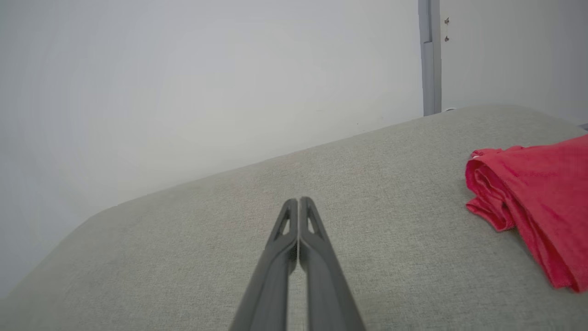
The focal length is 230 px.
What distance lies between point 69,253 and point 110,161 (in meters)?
0.287

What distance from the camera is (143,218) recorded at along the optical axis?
0.446 metres

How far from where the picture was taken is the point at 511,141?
27.9 centimetres

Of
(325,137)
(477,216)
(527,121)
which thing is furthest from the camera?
(325,137)

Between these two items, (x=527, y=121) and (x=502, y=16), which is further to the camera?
(x=502, y=16)

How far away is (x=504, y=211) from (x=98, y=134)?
2.776 feet

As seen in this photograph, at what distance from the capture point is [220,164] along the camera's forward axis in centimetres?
67.3

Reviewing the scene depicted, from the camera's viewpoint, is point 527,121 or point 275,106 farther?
point 275,106

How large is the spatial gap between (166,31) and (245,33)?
0.174 m

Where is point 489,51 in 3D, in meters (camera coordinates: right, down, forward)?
(0.469, -0.272, 0.522)

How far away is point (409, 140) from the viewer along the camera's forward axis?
34.8 cm

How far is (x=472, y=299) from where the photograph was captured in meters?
0.164

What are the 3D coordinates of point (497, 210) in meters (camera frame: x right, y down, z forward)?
(0.180, 0.040, 0.194)

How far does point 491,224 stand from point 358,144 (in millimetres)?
220

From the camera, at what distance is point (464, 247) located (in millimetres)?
194

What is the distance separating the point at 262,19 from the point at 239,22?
5.2cm

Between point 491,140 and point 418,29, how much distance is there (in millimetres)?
337

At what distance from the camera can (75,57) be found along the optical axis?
50.0 centimetres

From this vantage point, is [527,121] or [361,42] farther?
[361,42]

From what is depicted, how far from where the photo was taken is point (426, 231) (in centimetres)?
21.6

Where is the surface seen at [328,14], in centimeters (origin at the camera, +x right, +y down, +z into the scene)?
(7.5, -32.3, 47.8)

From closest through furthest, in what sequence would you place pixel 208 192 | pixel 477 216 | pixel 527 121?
pixel 477 216, pixel 527 121, pixel 208 192

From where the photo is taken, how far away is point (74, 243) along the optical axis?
49.8cm
